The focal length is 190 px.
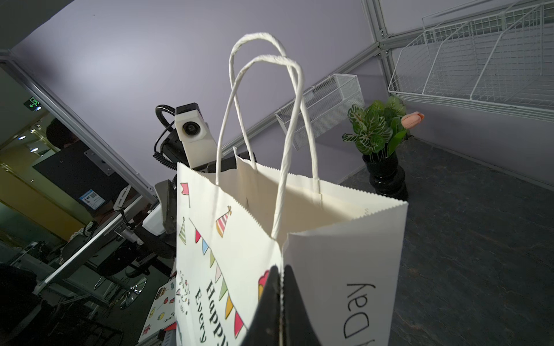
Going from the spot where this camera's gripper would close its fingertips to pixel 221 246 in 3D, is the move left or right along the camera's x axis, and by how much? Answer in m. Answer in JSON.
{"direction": "left", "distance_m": 0.044}

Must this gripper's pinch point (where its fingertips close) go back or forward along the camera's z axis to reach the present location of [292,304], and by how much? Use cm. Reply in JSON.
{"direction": "back", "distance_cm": 2.6}

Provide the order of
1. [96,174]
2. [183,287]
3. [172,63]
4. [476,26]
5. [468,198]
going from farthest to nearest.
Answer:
[96,174], [172,63], [468,198], [476,26], [183,287]

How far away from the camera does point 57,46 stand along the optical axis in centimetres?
55.4

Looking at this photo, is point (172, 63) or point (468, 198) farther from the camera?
point (172, 63)

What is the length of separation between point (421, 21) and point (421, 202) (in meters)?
0.48

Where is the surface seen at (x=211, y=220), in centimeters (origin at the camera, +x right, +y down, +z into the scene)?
(-6.0, 4.4, 17.4)

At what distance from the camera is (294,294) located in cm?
7.3

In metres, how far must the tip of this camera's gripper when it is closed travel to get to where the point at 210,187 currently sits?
0.11

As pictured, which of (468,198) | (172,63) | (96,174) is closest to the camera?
(468,198)

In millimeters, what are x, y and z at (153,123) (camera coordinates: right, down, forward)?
(-436, -145, 678)

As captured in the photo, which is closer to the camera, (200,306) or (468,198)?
(200,306)

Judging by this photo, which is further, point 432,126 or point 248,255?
point 432,126

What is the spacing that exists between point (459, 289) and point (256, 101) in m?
0.73

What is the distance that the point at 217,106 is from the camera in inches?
27.31

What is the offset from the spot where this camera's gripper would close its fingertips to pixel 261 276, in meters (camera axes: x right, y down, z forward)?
(-0.009, 0.001, 0.004)

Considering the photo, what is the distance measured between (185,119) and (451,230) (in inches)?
25.64

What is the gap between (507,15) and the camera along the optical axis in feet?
1.21

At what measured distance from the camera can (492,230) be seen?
1.492 ft

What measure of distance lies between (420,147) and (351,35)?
1.548 ft

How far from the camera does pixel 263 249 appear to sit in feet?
0.33

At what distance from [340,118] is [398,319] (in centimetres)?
50.8

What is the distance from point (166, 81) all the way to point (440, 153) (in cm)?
96.6

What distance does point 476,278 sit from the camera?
0.41 metres

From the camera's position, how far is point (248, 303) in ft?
0.36

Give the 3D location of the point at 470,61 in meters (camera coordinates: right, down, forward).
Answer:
(0.469, -0.243, 0.472)

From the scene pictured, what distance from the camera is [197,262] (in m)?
0.20
